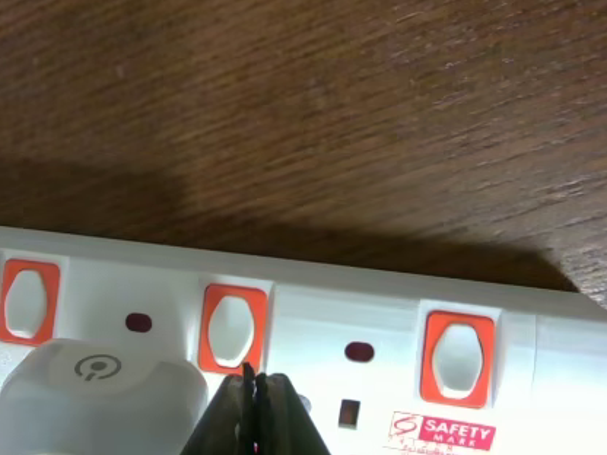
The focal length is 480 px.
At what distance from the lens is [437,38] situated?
0.12 m

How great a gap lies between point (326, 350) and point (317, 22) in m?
0.08

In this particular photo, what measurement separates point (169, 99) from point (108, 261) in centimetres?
4.6

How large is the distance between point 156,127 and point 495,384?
0.11 m

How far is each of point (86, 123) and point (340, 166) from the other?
0.236 ft

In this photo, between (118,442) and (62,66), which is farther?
(62,66)

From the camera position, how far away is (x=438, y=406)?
0.12m

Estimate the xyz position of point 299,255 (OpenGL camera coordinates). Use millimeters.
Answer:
(-1, -8, -136)

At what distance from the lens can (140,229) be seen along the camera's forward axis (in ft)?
0.45

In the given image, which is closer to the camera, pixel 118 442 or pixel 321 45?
pixel 118 442

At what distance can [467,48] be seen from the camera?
0.392ft

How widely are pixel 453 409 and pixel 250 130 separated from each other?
0.283ft

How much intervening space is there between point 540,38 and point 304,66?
5.6cm

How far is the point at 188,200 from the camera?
0.435 ft

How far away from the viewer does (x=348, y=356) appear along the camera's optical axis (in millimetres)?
116

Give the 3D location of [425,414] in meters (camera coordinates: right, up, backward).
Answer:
(0.029, -0.045, -0.118)

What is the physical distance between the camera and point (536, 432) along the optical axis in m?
0.12

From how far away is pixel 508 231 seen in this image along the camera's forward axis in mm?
132

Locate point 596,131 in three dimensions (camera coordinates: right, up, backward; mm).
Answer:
(72, 24, -124)

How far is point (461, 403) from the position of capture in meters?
0.12

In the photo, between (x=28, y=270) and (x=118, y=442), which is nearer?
(x=118, y=442)
